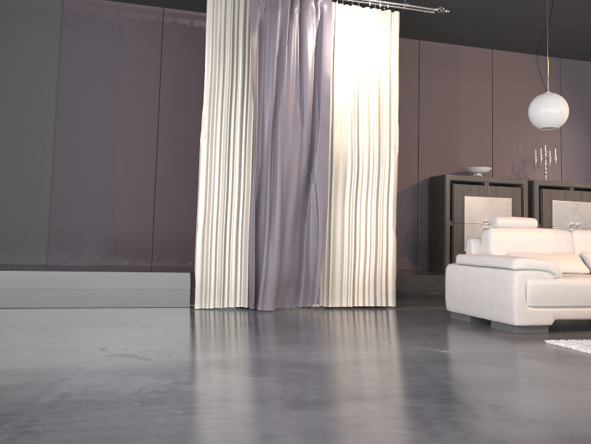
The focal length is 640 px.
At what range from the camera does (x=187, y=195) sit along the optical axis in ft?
21.9

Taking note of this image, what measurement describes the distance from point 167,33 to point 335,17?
73.0 inches

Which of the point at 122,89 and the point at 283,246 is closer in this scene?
the point at 283,246

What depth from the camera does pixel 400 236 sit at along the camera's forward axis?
24.3ft

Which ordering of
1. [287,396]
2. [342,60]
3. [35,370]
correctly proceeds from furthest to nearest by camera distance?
1. [342,60]
2. [35,370]
3. [287,396]

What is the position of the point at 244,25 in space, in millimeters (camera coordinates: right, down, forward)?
(-459, -1773, 5701)

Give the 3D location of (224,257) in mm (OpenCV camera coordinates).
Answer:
(-618, 303, 5603)

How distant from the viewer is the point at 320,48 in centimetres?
577

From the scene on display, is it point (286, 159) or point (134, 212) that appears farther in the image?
point (134, 212)

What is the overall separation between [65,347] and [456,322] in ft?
9.88

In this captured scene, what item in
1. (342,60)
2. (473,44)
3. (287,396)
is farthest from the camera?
(473,44)

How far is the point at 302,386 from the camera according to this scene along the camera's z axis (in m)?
2.79

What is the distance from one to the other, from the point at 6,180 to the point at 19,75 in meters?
1.05

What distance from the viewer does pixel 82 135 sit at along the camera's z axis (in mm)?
6370

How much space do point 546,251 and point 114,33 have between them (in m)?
4.63

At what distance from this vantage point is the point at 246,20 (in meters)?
5.72

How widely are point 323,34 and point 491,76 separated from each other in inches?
117

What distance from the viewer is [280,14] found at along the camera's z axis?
18.5ft

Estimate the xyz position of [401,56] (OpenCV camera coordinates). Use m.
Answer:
(1.25, -1.94, 7.46)

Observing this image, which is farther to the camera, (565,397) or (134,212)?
(134,212)

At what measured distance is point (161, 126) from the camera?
661cm

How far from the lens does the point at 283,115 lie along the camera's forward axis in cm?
562

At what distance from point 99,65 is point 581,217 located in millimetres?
5719
